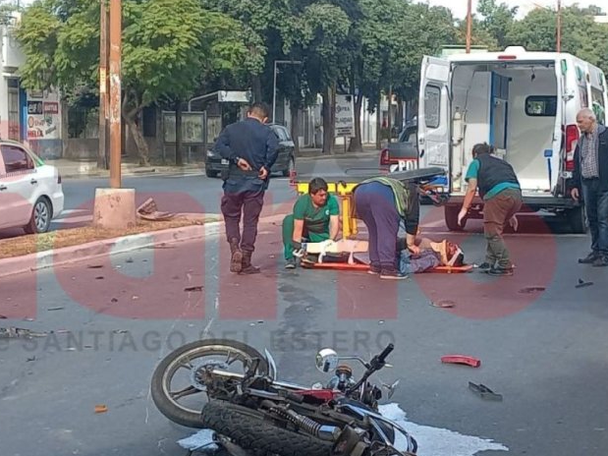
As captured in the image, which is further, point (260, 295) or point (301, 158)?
point (301, 158)

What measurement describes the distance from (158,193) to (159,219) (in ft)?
23.7

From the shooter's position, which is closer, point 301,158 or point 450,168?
point 450,168

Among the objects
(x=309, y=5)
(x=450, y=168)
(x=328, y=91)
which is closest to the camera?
(x=450, y=168)

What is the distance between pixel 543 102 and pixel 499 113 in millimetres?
892

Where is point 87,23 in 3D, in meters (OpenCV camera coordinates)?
(-6.91, -6.55, 32.80)

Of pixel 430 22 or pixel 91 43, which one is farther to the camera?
pixel 430 22

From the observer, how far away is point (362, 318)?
29.6 ft

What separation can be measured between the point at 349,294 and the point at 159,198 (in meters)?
11.9

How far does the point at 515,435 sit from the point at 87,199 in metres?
17.3

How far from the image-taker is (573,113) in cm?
1462

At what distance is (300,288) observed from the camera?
418 inches

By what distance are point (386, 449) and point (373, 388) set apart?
0.64 meters

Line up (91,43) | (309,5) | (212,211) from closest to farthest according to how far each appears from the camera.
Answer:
(212,211) → (91,43) → (309,5)

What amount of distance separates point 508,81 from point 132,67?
701 inches

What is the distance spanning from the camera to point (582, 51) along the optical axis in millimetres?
66203

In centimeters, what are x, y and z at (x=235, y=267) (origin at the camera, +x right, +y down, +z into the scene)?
(-77, 44, 1140)

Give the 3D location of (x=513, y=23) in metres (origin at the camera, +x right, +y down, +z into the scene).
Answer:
(13.82, -13.54, 67.01)

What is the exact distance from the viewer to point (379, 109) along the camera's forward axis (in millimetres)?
65664

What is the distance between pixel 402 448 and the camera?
4943mm

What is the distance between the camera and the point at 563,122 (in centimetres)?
1444

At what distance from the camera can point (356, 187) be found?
1187 centimetres

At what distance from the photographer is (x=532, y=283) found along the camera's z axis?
35.9ft
